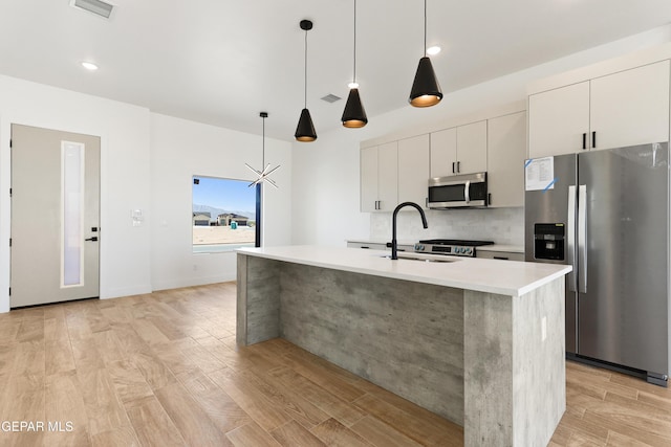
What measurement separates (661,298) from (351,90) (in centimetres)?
276

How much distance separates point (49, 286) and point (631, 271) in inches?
255

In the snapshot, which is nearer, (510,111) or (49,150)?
(510,111)

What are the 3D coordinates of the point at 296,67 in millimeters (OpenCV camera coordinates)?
(-457, -1817, 3752)

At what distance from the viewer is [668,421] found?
1.90m

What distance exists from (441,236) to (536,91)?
209 cm

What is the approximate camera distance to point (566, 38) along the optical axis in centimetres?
310

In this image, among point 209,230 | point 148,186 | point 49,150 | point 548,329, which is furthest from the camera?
point 209,230

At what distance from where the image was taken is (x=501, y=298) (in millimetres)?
1379

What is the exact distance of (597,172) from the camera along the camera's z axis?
102 inches

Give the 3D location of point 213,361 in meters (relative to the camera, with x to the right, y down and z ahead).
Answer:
(-1.02, 1.15, 2.69)

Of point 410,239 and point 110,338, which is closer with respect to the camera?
point 110,338

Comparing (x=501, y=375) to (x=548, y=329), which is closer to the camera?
(x=501, y=375)

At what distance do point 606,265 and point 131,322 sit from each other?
4696 millimetres

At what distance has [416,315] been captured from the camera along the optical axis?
208 cm

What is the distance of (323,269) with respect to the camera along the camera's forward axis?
2.73 m

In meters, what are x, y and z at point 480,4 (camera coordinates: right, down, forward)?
(1.19, -1.79, 2.64)

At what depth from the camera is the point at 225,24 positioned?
9.63 feet

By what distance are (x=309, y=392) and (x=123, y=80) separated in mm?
4351

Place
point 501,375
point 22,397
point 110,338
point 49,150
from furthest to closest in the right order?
point 49,150
point 110,338
point 22,397
point 501,375

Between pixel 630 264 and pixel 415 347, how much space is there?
6.06 ft

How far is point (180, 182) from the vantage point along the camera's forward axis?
5.73 m

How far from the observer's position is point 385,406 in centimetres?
202
